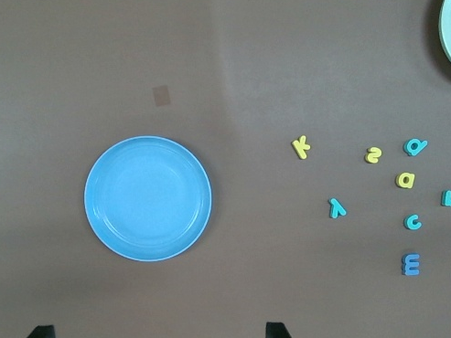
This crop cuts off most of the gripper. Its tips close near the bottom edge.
1. What is the projected distance from the fingertips to the blue plate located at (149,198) along the approach direction in cm? A rough figure will do.
41 cm or so.
2. How much lateral travel brings the tool tip in line with the blue plate in cm? A rough figure will do.
Close to 5 cm to the left.
3. Tell me whether the blue plate is above or below the gripper axis in the wrist view, and how far. Answer in cm. A rough figure will do.
Moving 2 cm up aligns it.
